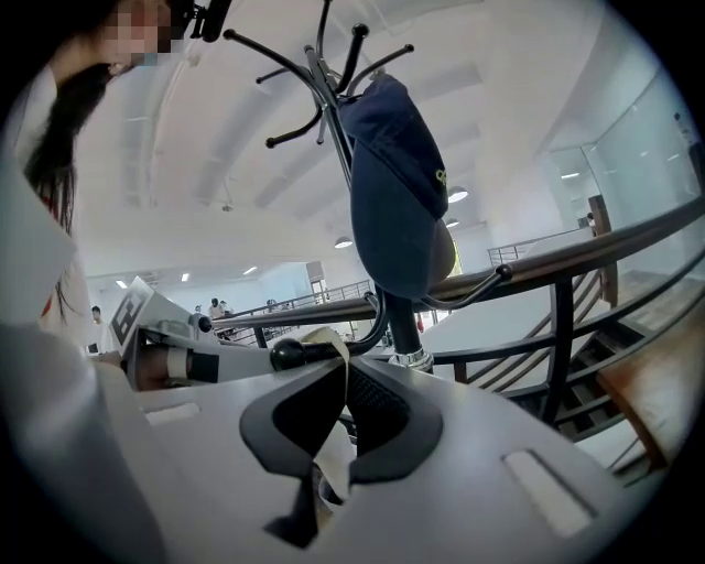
Query: Q: distance between the navy cap seen at (x=397, y=199) and the spot at pixel (x=268, y=151)?
Result: roughly 3.45 metres
Query: Range to the navy cap seen at (x=397, y=199)?
Result: roughly 0.11 metres
Query: Which is the closer of the two, the spot at pixel (x=388, y=188) or the spot at pixel (x=267, y=193)?
Result: the spot at pixel (x=388, y=188)
Query: Can you tell if the spot at pixel (x=302, y=177) is more than 6 metres away from the camera?
Result: no
